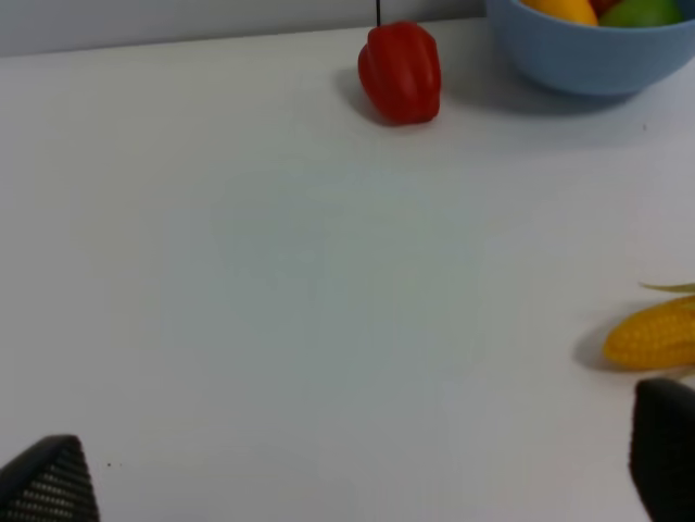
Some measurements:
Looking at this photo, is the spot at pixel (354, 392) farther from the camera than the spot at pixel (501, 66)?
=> No.
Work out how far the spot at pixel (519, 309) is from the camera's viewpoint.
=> The z-distance from the camera to the spot at pixel (519, 309) is 42.9 centimetres.
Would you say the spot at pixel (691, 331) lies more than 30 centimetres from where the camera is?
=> Yes.
